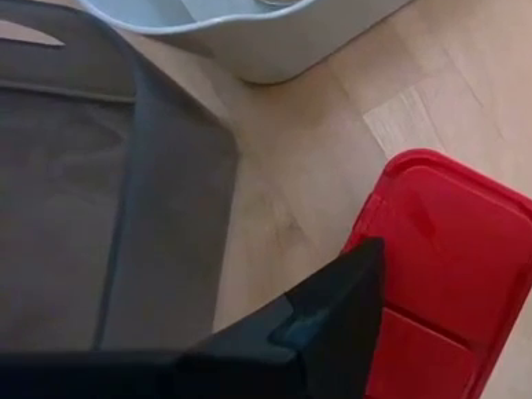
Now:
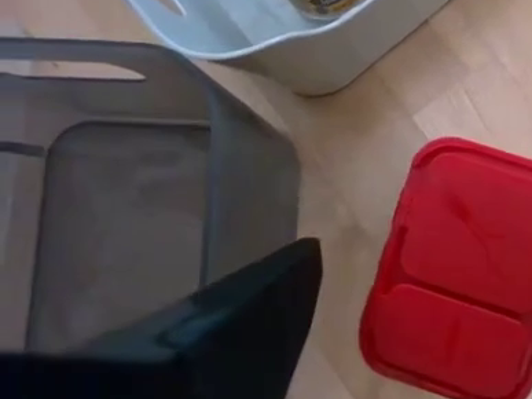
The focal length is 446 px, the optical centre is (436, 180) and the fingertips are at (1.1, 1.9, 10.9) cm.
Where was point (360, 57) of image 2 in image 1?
[314, 48]
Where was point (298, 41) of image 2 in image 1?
[245, 25]
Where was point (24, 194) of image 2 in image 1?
out of view
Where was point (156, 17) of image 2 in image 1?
out of view
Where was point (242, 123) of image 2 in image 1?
[173, 105]
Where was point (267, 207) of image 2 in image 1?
[195, 198]
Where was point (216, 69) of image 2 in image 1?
[147, 44]
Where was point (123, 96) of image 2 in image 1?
[35, 62]
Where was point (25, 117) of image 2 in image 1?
out of view
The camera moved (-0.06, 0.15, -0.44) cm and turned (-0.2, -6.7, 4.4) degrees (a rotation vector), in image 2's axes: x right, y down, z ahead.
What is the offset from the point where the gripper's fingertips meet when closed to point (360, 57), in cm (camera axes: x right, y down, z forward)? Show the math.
In image 1: (314, 48)
Lens distortion: small
Corrected for the turn = (314, 48) rotated by (0.2, 6.7, -4.4) degrees = (359, 57)
Shift in x = 359 - 360 = -1 px, too small to triangulate
Depth by eye ≈ 18.1 cm
Right of the camera = (x - centre x) * depth / focal length = (360 - 436) * 18.1 / 446 = -3.1 cm
Down from the camera = (y - centre y) * depth / focal length = (57 - 180) * 18.1 / 446 = -5.0 cm
Offset = (right, down, depth) - fingertips = (-3.1, -5.0, 18.1) - (1.1, 1.9, 10.9) = (-4.2, -6.9, 7.2) cm
Between the fingers? no
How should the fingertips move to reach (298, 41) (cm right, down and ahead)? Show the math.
In image 1: (245, 25)
Lens distortion: small
Corrected for the turn = (245, 25) rotated by (0.2, 6.7, -4.4) degrees = (293, 42)
Shift in x = 293 - 298 = -5 px, too small to triangulate
Depth by eye ≈ 13.5 cm
Right of the camera = (x - centre x) * depth / focal length = (298 - 436) * 13.5 / 446 = -4.2 cm
Down from the camera = (y - centre y) * depth / focal length = (41 - 180) * 13.5 / 446 = -4.2 cm
Offset = (right, down, depth) - fingertips = (-4.2, -4.2, 13.5) - (1.1, 1.9, 10.9) = (-5.3, -6.1, 2.6) cm
Between the fingers? no
